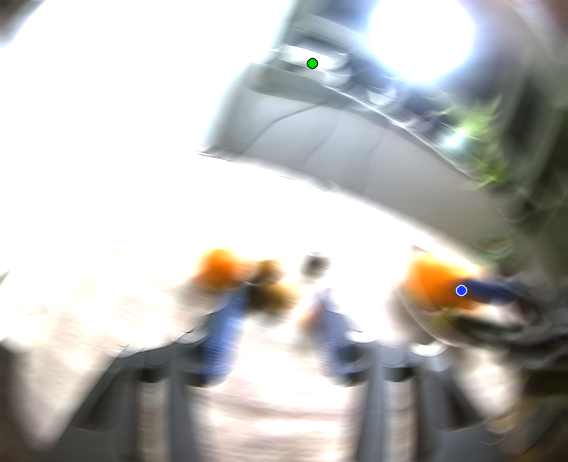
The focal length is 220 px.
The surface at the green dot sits 46.2cm from the camera.
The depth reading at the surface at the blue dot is 14.2cm.
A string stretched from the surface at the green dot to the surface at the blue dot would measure 58.5cm.
